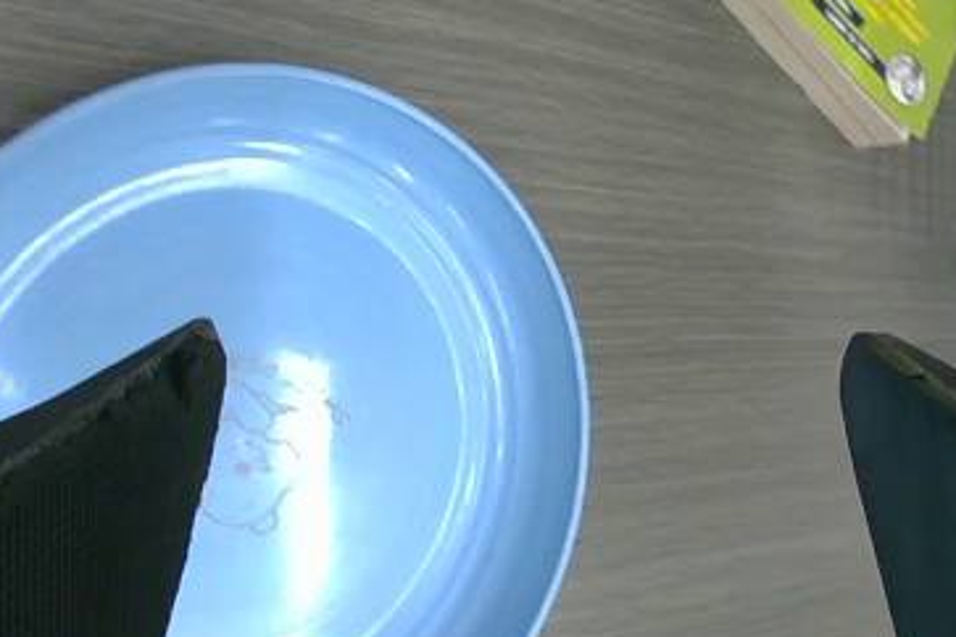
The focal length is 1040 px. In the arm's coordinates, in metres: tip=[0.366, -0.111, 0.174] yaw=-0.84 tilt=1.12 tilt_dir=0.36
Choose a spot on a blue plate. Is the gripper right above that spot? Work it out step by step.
Blue plate: pixel (393, 493)
Spot straight below the gripper: (184, 342)
Gap right in the picture ≈ 0.061 m
Gap up in the picture ≈ -0.044 m
Picture right, in the arm's axes = (cos(yaw), sin(yaw)) = (cos(-0.84), sin(-0.84)) = (0.667, -0.745)
Picture up, in the arm's axes = (-sin(yaw), cos(yaw)) = (0.745, 0.667)
Move = gap right × picture right + gap up × picture up = 0.061 × (0.667, -0.745) + (-0.044) × (0.745, 0.667) = (0.008, -0.075) m
New position = tip + move = (0.366, -0.111) + (0.008, -0.075) = (0.374, -0.186) m
Distance to move = √(0.008² + (-0.075)²) = 0.075 m
Lined up (within 0.02 m)? 0.075 ≥ 0.02, so no
